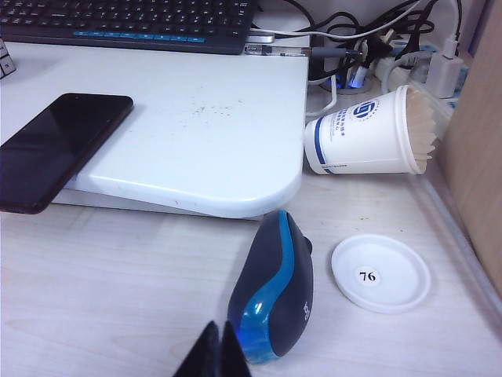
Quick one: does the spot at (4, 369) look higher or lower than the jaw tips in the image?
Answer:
Lower.
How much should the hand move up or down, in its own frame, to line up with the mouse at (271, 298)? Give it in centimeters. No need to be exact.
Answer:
Down: 7 cm.
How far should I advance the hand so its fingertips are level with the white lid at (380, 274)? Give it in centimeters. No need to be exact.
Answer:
13 cm.
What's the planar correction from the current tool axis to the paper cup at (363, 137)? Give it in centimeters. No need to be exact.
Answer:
Right: 9 cm, then down: 4 cm.
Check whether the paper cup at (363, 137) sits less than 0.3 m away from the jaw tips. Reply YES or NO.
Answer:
YES.
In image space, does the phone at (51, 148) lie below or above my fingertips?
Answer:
Above.
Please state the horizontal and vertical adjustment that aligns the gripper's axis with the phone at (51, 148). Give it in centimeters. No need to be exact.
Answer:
Left: 15 cm, then down: 4 cm.
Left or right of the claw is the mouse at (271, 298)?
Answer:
Right.
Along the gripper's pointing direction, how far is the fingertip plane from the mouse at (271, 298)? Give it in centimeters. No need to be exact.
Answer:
7 cm.
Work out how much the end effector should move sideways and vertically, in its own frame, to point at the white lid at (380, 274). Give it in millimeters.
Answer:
Right: 98 mm, then down: 110 mm.
